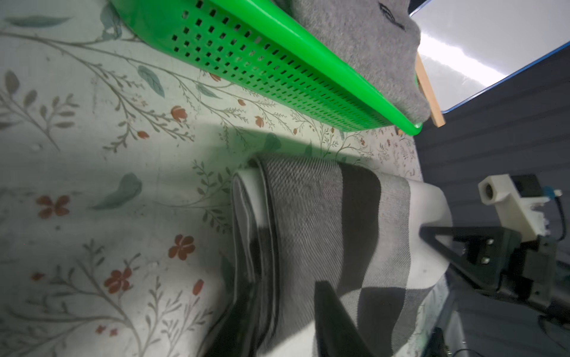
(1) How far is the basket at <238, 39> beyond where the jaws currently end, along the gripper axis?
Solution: 8.8 centimeters
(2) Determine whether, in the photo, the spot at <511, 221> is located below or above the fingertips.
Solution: above
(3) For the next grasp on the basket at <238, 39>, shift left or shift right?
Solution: left
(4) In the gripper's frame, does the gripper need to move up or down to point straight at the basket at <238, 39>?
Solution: up
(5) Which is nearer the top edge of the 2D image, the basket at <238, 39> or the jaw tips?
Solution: the basket at <238, 39>
